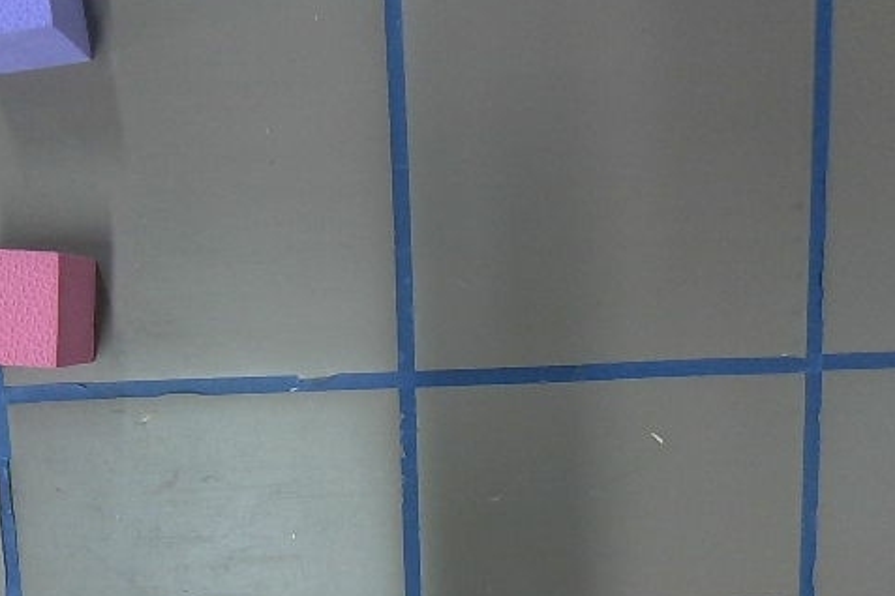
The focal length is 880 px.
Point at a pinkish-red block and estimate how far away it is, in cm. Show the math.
Position in the image: (17, 308)
Edges: (15, 365), (21, 249)
Size in the image = sqrt((21 - 15)^2 + (365 - 249)^2) = 116 px
True size ≈ 5.9 cm
Distance from the camera = focal length * true size / size in the image = 880 * 5.9 / 116 = 44.8 cm
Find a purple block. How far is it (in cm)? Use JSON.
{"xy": [0, 8], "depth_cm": 42.5}
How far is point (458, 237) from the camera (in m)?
0.506
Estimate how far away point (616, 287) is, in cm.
51.1
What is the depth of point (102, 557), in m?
0.526
